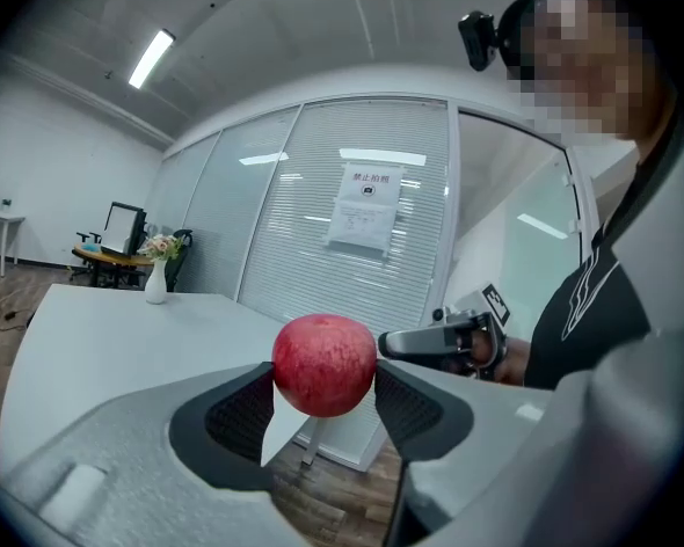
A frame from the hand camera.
(1) Which is closer to the camera if you compare the spot at pixel x=297, y=268 and the spot at pixel x=239, y=386?
Solution: The spot at pixel x=239, y=386.
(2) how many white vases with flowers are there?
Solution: just one
(3) Between the spot at pixel x=414, y=356 and the apple seen at x=325, y=364, which is nearer the lens?
Solution: The apple seen at x=325, y=364.
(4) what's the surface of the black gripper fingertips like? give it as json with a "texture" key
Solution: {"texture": "ridged"}
(5) What depth would a depth sensor at the camera report for the spot at pixel x=484, y=211?
Solution: Approximately 192.1 cm.
(6) Is the spot at pixel x=433, y=292 in excess of 140 cm from the lens? (Y/N)
Solution: N.
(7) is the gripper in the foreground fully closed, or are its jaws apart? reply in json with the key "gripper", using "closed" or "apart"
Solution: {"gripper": "apart"}
